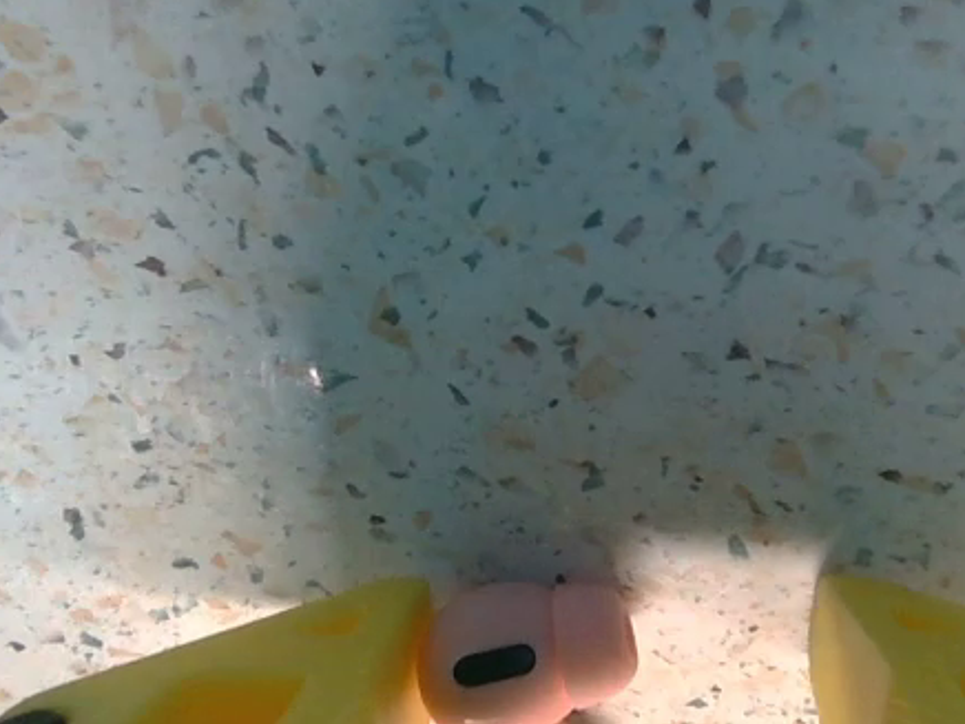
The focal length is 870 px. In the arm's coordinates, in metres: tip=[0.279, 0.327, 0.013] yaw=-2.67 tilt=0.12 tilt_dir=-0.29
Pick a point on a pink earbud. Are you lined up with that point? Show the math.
Pink earbud: at (523, 654)
Going straight down, the gripper lands at: (622, 620)
Gap right in the image ~ -0.009 m
Gap up in the image ~ 0.002 m
Image right, in the arm's axes = (cos(yaw), sin(yaw)) = (cos(-2.67), sin(-2.67)) = (-0.891, -0.454)
Image up, in the arm's axes = (-sin(yaw), cos(yaw)) = (0.454, -0.891)
Move = gap right * image right + gap up * image up = -0.009 * (-0.891, -0.454) + 0.002 * (0.454, -0.891) = (0.009, 0.002) m
Goal = tip + move = (0.279, 0.327) + (0.009, 0.002) = (0.288, 0.329) m
Length of the move = sqrt(0.009**2 + 0.002**2) = 0.009 m
Lined up (within 0.02 m)? 0.009 < 0.02, so yes
